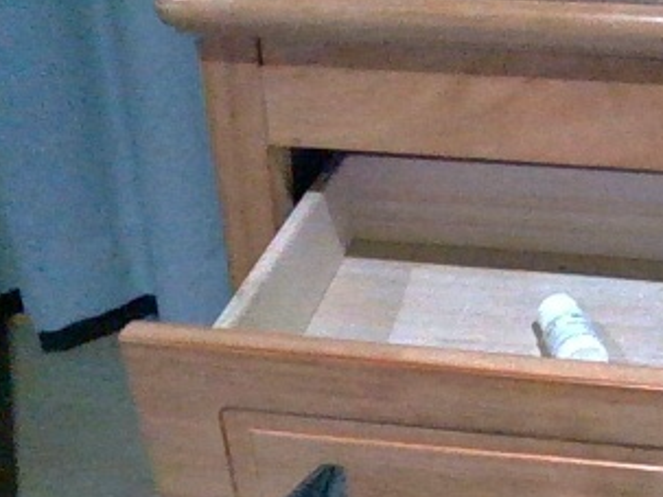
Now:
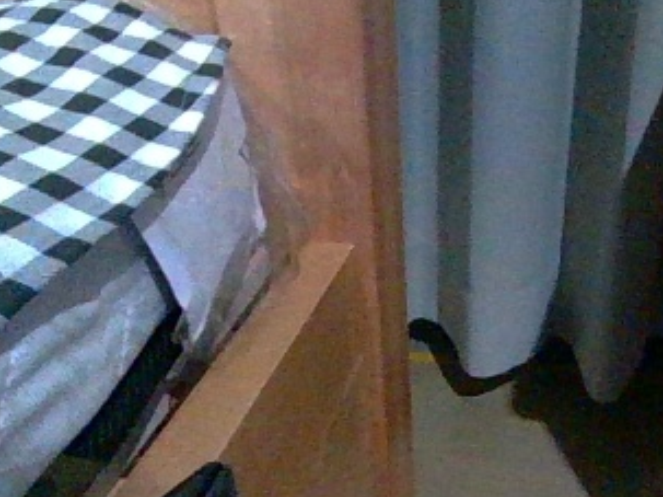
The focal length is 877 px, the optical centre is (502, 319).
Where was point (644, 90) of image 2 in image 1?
hidden
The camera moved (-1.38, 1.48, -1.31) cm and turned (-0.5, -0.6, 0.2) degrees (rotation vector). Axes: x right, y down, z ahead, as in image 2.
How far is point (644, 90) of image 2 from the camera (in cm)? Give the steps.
In image 1: hidden, so can't triangulate
Depth ≈ 74.9 cm
